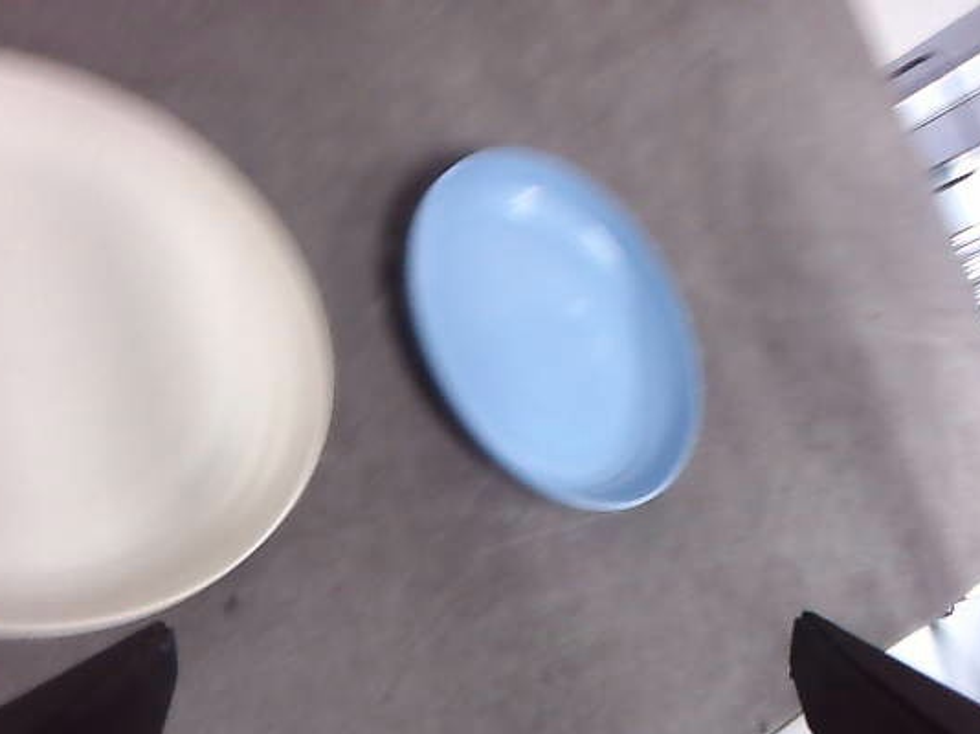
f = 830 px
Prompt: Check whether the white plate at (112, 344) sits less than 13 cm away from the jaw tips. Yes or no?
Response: no

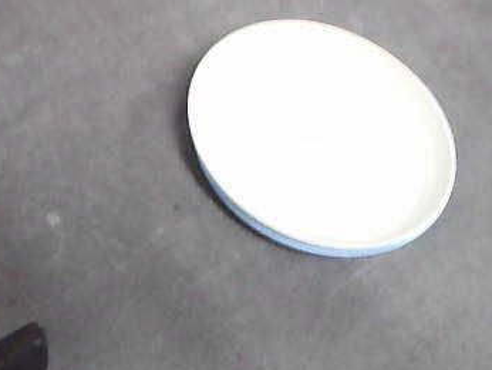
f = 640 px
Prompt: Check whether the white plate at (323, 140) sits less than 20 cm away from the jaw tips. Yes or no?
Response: no

